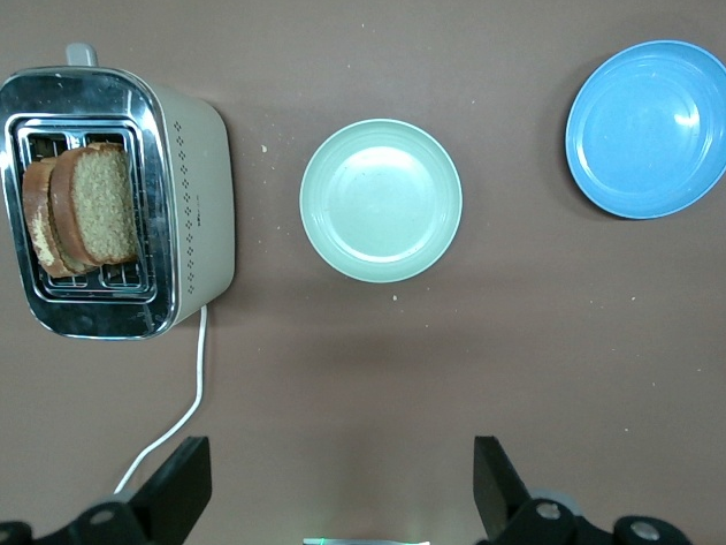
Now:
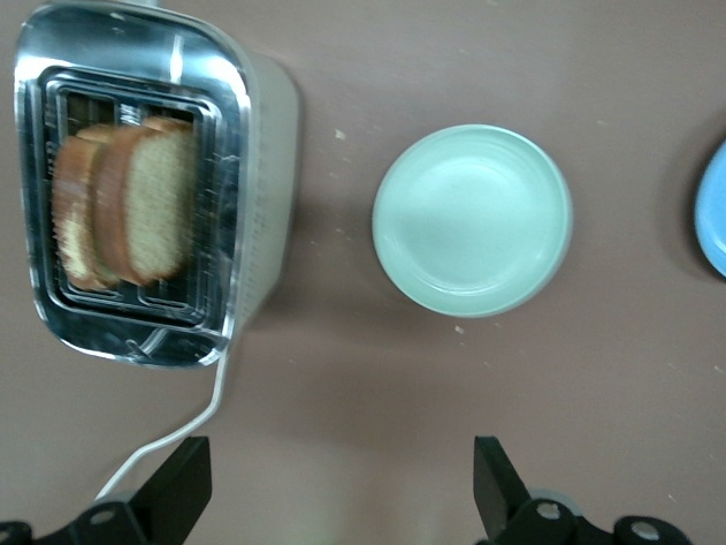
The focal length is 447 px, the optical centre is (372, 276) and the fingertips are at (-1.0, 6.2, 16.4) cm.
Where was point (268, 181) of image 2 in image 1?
[196, 184]
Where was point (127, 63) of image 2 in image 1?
[70, 107]
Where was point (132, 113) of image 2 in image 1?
[79, 142]
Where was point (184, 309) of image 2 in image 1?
[138, 287]
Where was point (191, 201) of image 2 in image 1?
[131, 202]
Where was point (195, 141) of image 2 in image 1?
[127, 155]
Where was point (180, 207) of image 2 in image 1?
[124, 208]
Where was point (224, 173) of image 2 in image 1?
[151, 175]
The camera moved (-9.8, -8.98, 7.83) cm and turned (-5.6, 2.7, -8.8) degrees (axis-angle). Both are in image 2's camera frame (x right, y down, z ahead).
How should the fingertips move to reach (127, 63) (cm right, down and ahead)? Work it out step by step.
Match in image 1: (70, 107)
Lens distortion: small
With the camera's turn undone = (70, 107) rotated by (5.6, -2.7, 8.8) degrees = (58, -2)
Parallax in x = 58 − 127 = -69 px
Pixels from centre = 58 − 372 = -314 px
Depth = (focal length × move right − pixels from centre × move ahead) ÷ parallax = (447 × (-9.8) − (-314) × 7.83) ÷ (-69) = (-4380.6 − (-2458.62)) ÷ (-69) = -1921.98 ÷ (-69) = 27.9 cm
Right of the camera ≈ -15.5 cm
Down from the camera ≈ -13.4 cm
Offset = (right, down, depth) − fingertips = (-15.5, -13.4, 27.9) − (-1.0, 6.2, 16.4) = (-14.5, -19.6, 11.5) cm
Between the fingers? no
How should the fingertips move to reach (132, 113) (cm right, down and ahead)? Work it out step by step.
Match in image 1: (79, 142)
Lens distortion: small
With the camera's turn undone = (79, 142) rotated by (5.6, -2.7, 8.8) degrees = (65, 39)
Parallax in y = 39 − 113 = -74 px
Pixels from centre = 39 − 276 = -237 px
Depth = (focal length × move down − pixels from centre × move ahead) ÷ parallax = (447 × (-8.98) − (-237) × 7.83) ÷ (-74) = (-4014.06 − (-1855.71)) ÷ (-74) = -2158.35 ÷ (-74) = 29.2 cm
Right of the camera = (x − centre x) × depth ÷ focal length = (132 − 372) × 29.2 ÷ 447 = -15.7 cm
Down from the camera = (y − centre y) × depth ÷ focal length = (113 − 276) × 29.2 ÷ 447 = -10.6 cm
Offset = (right, down, depth) − fingertips = (-15.7, -10.6, 29.2) − (-1.0, 6.2, 16.4) = (-14.7, -16.8, 12.8) cm
Between the fingers? no
